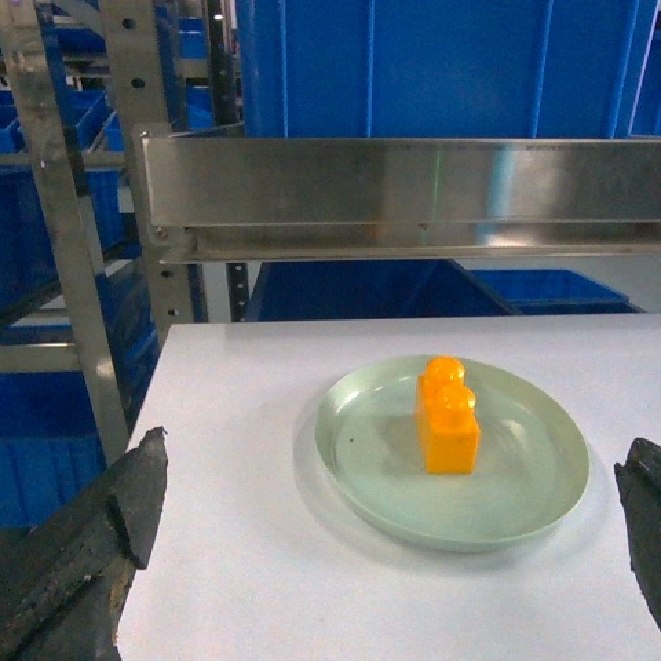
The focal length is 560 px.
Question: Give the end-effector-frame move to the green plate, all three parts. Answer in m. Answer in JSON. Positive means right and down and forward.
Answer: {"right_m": 0.112, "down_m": 0.189, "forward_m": 0.186}

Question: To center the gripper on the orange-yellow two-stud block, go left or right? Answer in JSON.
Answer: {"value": "right"}

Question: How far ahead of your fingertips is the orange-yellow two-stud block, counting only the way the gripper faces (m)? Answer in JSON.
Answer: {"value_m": 0.192}

